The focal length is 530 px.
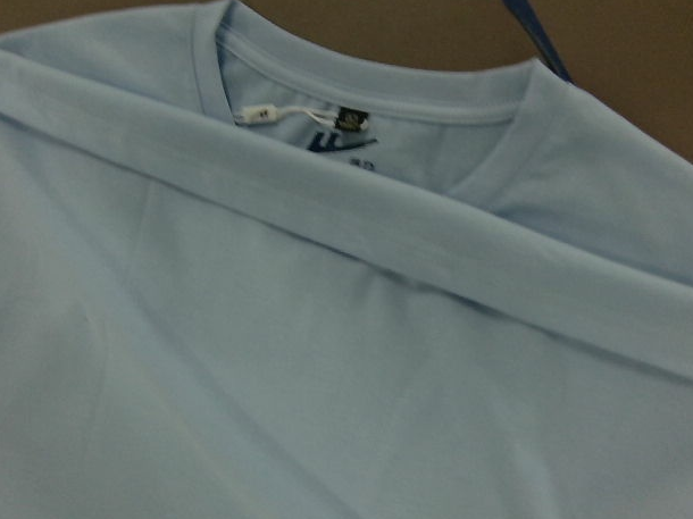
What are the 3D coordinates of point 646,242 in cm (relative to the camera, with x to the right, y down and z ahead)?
(14.5, -0.8, 25.4)

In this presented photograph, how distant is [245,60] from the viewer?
287 millimetres

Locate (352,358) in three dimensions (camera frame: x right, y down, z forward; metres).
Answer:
(0.003, 0.054, 0.287)

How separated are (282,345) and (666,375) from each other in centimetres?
19.6

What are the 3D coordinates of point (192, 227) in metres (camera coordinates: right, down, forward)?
(-0.088, -0.018, 0.300)

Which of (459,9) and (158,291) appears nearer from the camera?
(459,9)

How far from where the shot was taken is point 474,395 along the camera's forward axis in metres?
0.276

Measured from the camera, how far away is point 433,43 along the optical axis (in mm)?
265

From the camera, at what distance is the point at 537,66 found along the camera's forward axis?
0.254 metres

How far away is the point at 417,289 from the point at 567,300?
0.243 feet

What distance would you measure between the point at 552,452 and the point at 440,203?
14.0cm

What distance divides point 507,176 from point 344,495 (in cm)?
19.3

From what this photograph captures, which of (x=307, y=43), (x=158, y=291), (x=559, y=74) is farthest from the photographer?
(x=158, y=291)

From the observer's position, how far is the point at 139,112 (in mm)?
299

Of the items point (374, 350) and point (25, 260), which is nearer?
point (374, 350)

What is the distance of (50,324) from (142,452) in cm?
9.7

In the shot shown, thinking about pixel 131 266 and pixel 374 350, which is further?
pixel 131 266

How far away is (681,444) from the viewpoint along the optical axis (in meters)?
0.258

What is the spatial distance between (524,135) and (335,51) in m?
0.106

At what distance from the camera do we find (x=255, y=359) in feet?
0.978

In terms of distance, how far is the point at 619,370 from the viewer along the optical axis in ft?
0.859

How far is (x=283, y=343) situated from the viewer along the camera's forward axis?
0.295 metres

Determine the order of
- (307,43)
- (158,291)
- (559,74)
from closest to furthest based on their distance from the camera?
(559,74), (307,43), (158,291)
